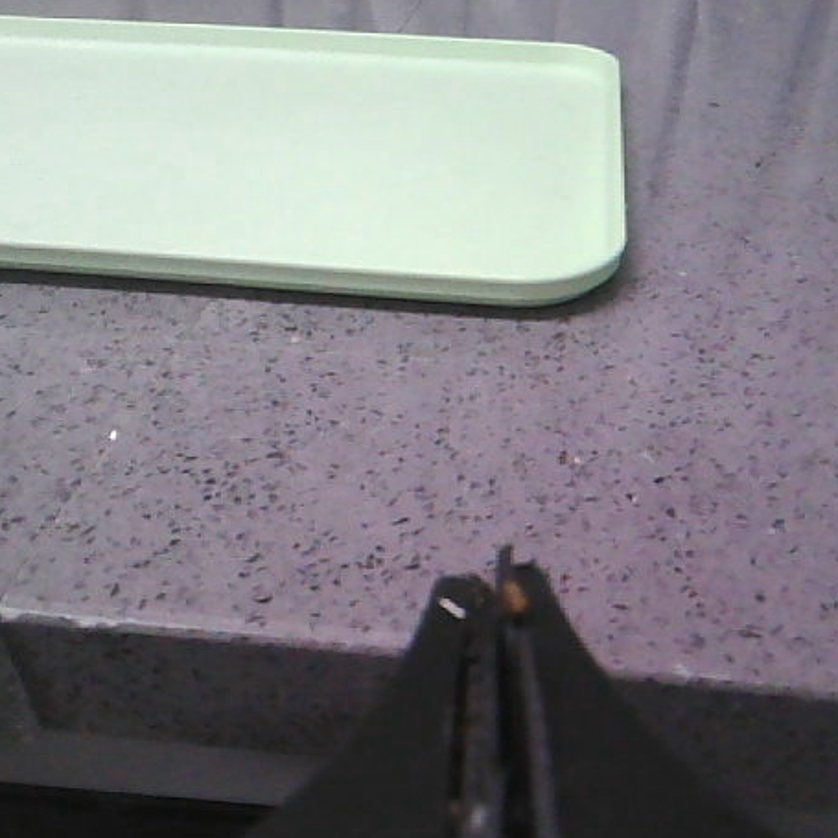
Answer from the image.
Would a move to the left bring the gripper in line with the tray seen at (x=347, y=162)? Yes.
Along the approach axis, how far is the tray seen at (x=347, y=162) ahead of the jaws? 27.7 centimetres.
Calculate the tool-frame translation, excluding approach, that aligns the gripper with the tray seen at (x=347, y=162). 5.7 centimetres left, 3.0 centimetres up.
